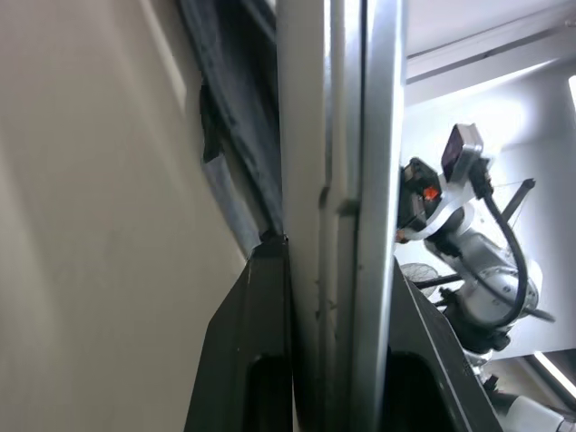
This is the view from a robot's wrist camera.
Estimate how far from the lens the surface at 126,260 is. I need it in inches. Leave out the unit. 5.1
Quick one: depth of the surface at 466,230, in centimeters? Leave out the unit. 34.9
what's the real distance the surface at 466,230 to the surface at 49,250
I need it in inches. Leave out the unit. 13.7
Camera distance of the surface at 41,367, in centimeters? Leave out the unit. 9.5
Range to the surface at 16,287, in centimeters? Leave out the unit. 9.5
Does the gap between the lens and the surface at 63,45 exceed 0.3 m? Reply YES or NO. NO
